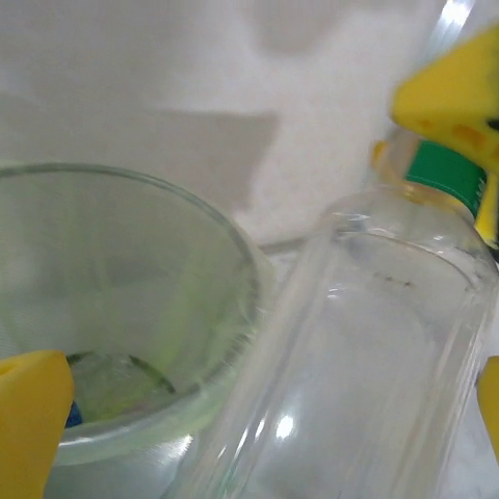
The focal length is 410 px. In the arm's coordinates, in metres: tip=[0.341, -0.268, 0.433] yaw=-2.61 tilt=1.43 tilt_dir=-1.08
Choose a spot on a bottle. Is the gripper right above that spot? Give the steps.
Bottle: at (342, 410)
Spot straight below the gripper: (264, 397)
Error right in the image ≈ 0.020 m
Error up in the image ≈ 0.000 m
Image right, in the arm's axes = (cos(yaw), sin(yaw)) = (cos(-2.61), sin(-2.61)) = (-0.862, -0.507)
Image up, in the arm's axes = (-sin(yaw), cos(yaw)) = (0.507, -0.862)
Move = error right × image right + error up × image up = 0.020 × (-0.862, -0.507) + 0.000 × (0.507, -0.862) = (-0.017, -0.010) m
Target = tip + move = (0.341, -0.268) + (-0.017, -0.010) = (0.324, -0.278) m
Length of the move = √((-0.017)² + (-0.010)²) = 0.01972 m
Lined up (within 0.02 m)? 0.01972 < 0.02, so yes
